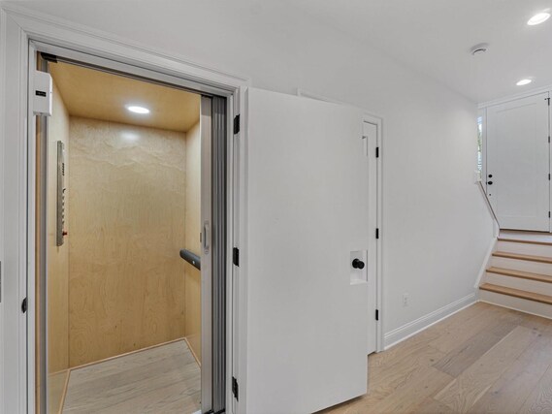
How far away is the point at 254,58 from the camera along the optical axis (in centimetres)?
166

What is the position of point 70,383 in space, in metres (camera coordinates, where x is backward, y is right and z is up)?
(-2.17, -1.60, -1.38)

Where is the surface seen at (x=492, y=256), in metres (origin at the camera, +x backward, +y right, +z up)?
(-3.76, 3.16, -0.72)

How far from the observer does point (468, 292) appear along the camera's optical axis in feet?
11.1

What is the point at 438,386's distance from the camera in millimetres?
1885

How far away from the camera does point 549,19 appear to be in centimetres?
199

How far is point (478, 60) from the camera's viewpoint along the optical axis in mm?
2563

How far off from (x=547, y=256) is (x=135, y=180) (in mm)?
5046

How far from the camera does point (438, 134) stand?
293 cm

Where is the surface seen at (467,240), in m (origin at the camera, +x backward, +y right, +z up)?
(-3.36, 2.48, -0.44)

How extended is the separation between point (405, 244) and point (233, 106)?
2.02 meters

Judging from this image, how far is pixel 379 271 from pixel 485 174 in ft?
13.3

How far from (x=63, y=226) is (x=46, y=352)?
1.00 m

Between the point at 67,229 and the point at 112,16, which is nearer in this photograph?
the point at 112,16

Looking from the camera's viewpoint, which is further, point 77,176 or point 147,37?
point 77,176

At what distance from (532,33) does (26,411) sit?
4.04 metres

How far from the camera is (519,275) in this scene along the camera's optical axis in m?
3.34

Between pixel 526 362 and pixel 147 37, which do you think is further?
pixel 526 362

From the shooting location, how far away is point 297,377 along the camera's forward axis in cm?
163

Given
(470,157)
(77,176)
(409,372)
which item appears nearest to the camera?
(409,372)

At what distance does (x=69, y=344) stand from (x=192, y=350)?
1.00 metres

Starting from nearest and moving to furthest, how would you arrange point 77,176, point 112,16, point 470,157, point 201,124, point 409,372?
1. point 112,16
2. point 201,124
3. point 409,372
4. point 77,176
5. point 470,157

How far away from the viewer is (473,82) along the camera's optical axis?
3.03 metres
